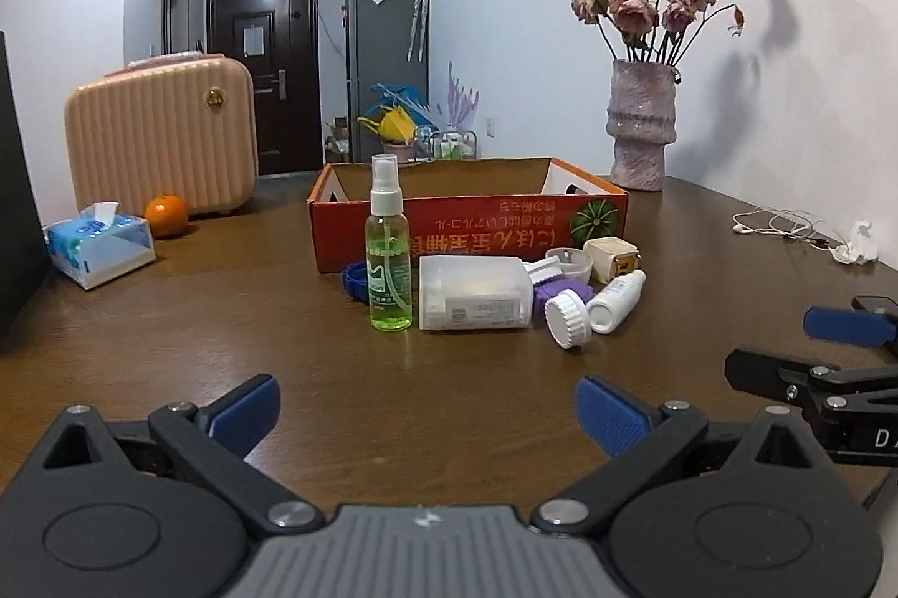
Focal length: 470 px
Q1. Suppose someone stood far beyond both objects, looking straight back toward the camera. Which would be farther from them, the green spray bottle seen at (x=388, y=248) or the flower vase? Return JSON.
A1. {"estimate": "the green spray bottle"}

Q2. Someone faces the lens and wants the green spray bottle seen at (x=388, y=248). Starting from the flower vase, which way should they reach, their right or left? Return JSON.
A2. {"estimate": "right"}

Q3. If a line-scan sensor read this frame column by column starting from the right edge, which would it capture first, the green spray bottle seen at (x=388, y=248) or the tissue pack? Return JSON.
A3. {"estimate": "the green spray bottle"}

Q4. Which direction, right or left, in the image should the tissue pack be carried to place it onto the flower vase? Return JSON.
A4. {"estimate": "right"}

